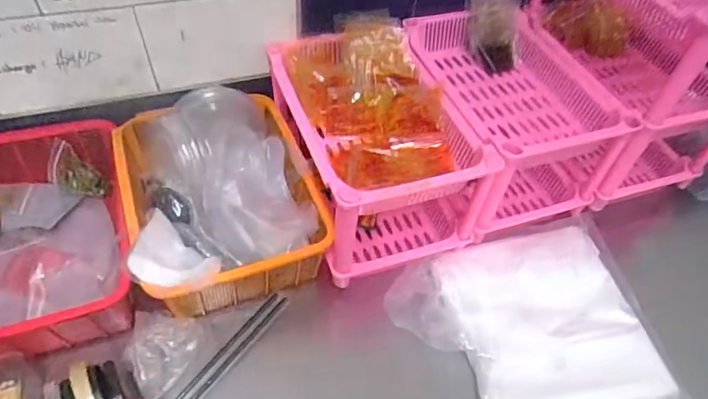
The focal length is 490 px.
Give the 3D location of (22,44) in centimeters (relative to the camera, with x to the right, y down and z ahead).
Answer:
(-38.4, -17.9, 56.9)

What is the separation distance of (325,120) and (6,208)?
0.42 meters

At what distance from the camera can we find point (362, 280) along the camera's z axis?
0.63 metres

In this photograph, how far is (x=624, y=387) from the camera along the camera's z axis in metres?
0.56

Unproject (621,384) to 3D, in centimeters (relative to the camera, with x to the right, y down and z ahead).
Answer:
(30.7, 21.2, 56.5)

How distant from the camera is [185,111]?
2.176ft

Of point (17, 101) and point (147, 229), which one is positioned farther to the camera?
point (17, 101)

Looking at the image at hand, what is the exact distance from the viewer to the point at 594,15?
79.7 centimetres

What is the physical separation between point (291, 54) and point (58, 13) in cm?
27.6

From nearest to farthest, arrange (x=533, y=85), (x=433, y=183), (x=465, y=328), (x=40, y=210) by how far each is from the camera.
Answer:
(x=433, y=183) < (x=465, y=328) < (x=40, y=210) < (x=533, y=85)

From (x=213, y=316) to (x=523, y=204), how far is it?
0.48 m

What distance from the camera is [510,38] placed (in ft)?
2.48

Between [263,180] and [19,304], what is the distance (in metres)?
0.33

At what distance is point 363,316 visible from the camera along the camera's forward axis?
610 mm

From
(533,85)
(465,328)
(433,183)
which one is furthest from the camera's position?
(533,85)

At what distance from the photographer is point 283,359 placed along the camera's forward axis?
577 mm

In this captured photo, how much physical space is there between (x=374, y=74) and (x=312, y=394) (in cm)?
41.0

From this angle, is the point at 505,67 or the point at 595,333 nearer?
the point at 595,333

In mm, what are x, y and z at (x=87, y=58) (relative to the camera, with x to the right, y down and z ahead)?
(-328, -174, 606)

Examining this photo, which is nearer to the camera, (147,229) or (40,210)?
(147,229)

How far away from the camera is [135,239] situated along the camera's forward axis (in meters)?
0.55

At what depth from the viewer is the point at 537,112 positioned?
2.284 feet

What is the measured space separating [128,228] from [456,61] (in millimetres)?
527
